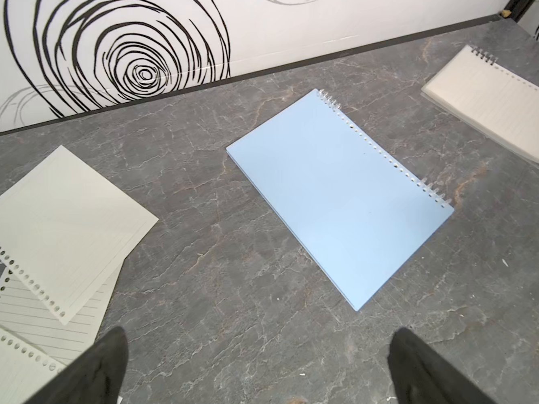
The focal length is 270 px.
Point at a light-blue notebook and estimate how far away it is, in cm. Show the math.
Position in the image: (356, 207)
Edges: (266, 121), (405, 260)
Size in the image = sqrt((405 - 266)^2 + (260 - 121)^2) = 197 px
True size ≈ 26.3 cm
Distance from the camera = focal length * true size / size in the image = 270 * 26.3 / 197 = 36.0 cm
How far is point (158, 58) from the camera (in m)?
0.451
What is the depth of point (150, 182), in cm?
38.5
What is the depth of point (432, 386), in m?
0.072
